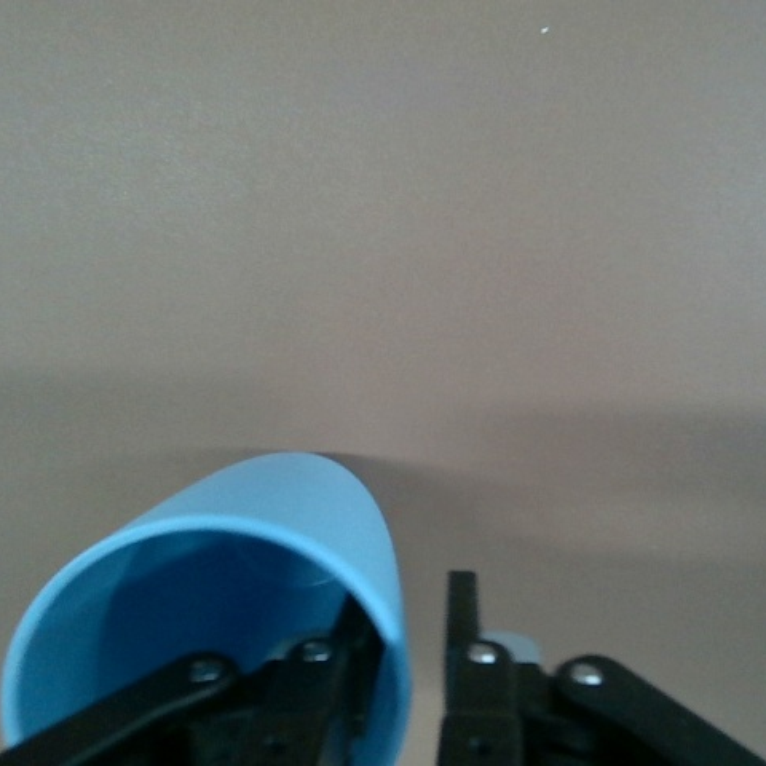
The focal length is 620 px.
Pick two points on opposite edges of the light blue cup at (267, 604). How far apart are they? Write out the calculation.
Real span: about 7.7 cm
Endpoints: (42, 591), (400, 613)
Span in pixels = sqrt((400 - 42)^2 + (613 - 591)^2) = 359 px
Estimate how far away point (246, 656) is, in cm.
19.6
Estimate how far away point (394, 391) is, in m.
0.219
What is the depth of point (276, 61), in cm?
20.3
